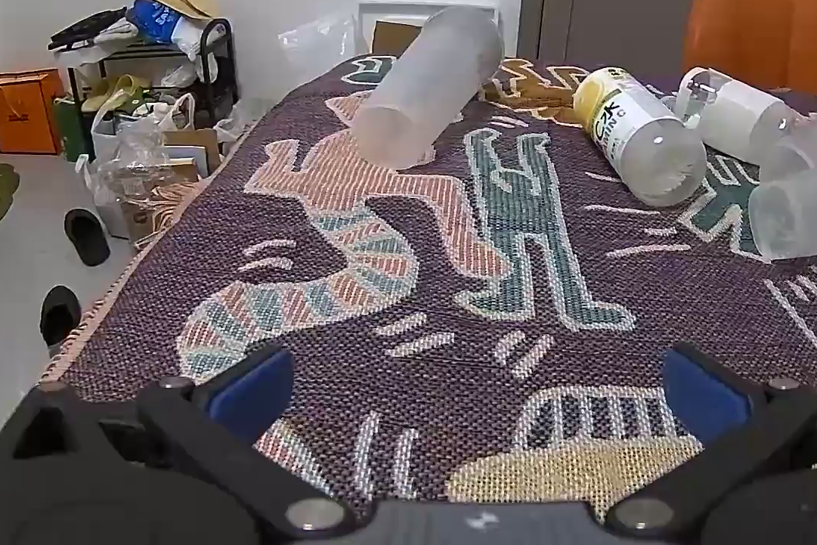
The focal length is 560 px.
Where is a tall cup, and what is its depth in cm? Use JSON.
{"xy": [428, 88], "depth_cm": 41.0}
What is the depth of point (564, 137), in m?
0.45
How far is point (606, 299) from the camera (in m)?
0.29
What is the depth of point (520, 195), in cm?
37.1
